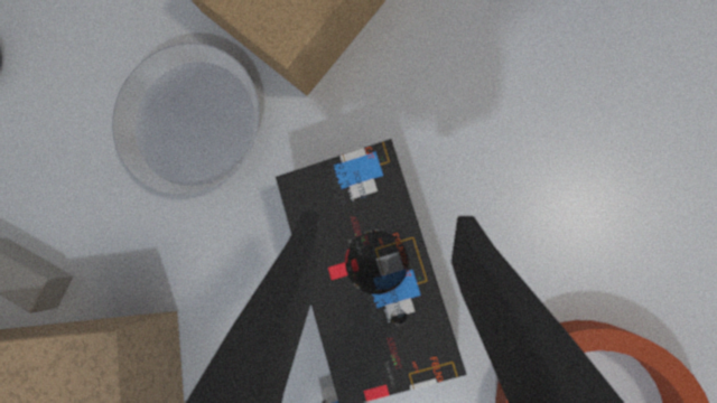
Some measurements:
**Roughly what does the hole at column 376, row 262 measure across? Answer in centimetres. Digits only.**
3

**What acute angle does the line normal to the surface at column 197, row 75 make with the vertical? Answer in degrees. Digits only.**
0

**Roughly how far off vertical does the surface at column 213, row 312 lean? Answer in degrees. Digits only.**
90

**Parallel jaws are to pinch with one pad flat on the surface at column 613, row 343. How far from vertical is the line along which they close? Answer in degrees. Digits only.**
0

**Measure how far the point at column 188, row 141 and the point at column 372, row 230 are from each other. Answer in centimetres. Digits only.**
14

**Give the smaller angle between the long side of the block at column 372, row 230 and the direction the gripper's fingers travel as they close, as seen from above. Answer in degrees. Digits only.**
72

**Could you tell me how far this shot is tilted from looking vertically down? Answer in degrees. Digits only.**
9

